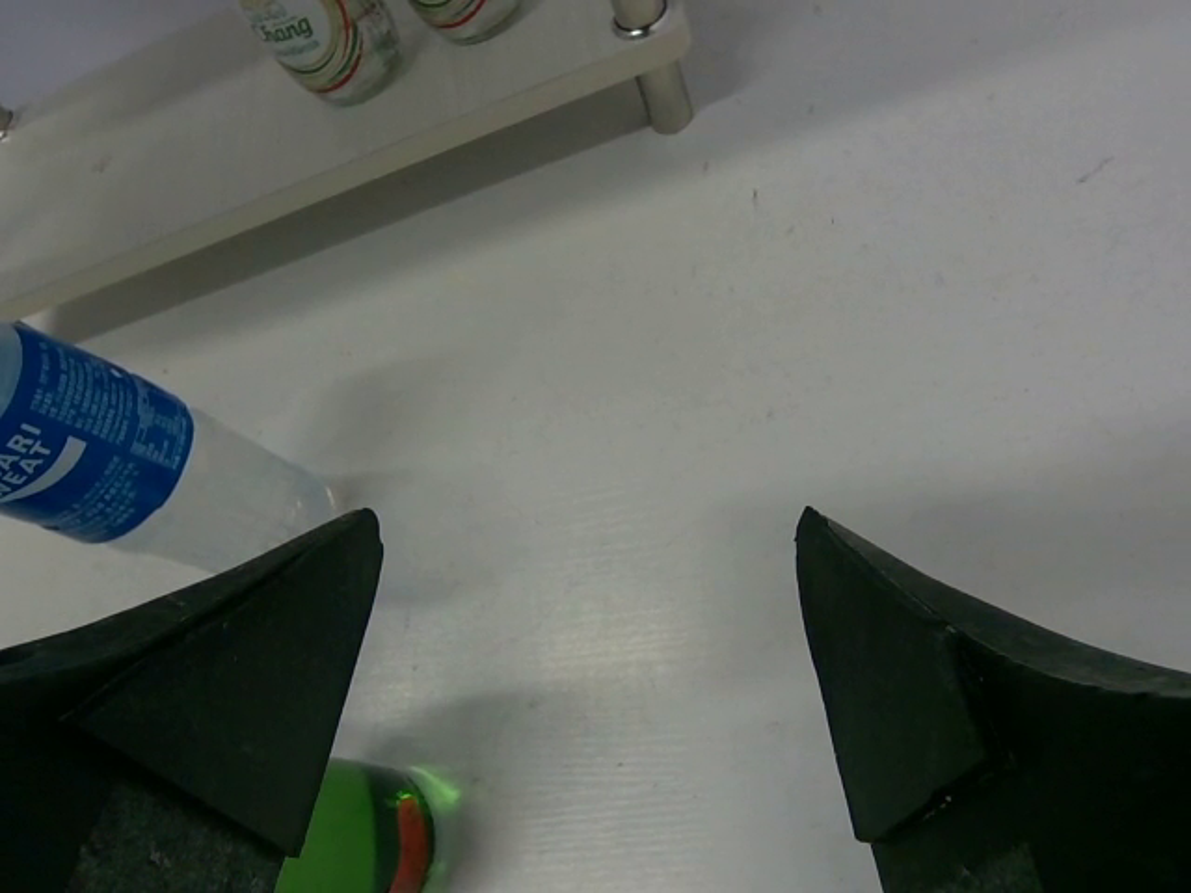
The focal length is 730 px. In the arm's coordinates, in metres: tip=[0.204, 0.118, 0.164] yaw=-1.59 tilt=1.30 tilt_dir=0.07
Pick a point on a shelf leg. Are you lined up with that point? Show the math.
Shelf leg: pixel (663, 84)
Going straight down, the gripper lands at: (729, 643)
Error right in the image: about -0.011 m
Error up in the image: about 0.278 m
Image right, in the arm's axes = (cos(yaw), sin(yaw)) = (cos(-1.59), sin(-1.59)) = (-0.019, -1.000)
Image up, in the arm's axes = (-sin(yaw), cos(yaw)) = (1.000, -0.019)
Move = error right * image right + error up * image up = -0.011 * (-0.019, -1.000) + 0.278 * (1.000, -0.019) = (0.278, 0.006) m
Target = tip + move = (0.204, 0.118) + (0.278, 0.006) = (0.482, 0.124) m
Distance to move = sqrt(0.278^2 + 0.006^2) = 0.278 m
Lined up (within 0.02 m)? 0.278 >= 0.02, so no
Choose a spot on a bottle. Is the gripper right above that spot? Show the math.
Bottle: pixel (108, 460)
Going straight down, the gripper lands at: (729, 643)
Error right in the image: about -0.199 m
Error up in the image: about 0.055 m
Image right, in the arm's axes = (cos(yaw), sin(yaw)) = (cos(-1.59), sin(-1.59)) = (-0.019, -1.000)
Image up, in the arm's axes = (-sin(yaw), cos(yaw)) = (1.000, -0.019)
Move = error right * image right + error up * image up = -0.199 * (-0.019, -1.000) + 0.055 * (1.000, -0.019) = (0.059, 0.198) m
Target = tip + move = (0.204, 0.118) + (0.059, 0.198) = (0.263, 0.316) m
Distance to move = sqrt(0.059^2 + 0.198^2) = 0.207 m
Lined up (within 0.02 m)? 0.207 >= 0.02, so no
